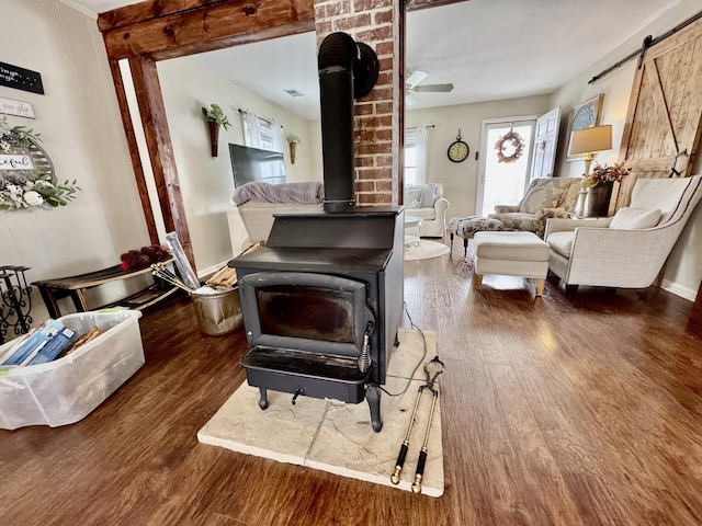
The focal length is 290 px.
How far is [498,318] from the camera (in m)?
2.06

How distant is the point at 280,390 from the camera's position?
3.74 ft

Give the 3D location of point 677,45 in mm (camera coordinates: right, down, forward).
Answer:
(2671, -1782, 2357)

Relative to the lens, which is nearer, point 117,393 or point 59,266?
point 117,393

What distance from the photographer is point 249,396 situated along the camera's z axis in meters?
1.37

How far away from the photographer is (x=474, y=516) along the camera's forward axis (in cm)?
86

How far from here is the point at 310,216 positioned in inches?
52.4

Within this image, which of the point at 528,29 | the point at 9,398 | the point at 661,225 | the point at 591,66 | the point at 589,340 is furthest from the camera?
the point at 591,66

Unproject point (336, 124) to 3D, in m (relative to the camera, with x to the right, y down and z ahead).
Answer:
(-0.07, -0.66, 1.38)

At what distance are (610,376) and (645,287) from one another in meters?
1.41

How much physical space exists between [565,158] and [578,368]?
4192 mm

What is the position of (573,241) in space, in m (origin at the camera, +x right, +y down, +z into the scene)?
(1.76, -0.17, 2.28)

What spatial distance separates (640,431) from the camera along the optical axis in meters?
1.12

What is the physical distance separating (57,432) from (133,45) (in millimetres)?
2576

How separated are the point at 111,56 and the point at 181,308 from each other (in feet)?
6.72

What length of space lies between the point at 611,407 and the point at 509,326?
0.74 meters

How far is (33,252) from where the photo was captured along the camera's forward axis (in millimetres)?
1883

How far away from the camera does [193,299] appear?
6.23 feet

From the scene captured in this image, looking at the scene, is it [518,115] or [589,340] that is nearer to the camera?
[589,340]

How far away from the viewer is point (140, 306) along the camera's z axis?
2.08 metres

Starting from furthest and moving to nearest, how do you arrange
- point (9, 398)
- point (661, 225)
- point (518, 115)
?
point (518, 115), point (661, 225), point (9, 398)

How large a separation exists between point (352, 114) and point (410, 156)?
4.91 meters

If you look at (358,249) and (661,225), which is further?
(661,225)
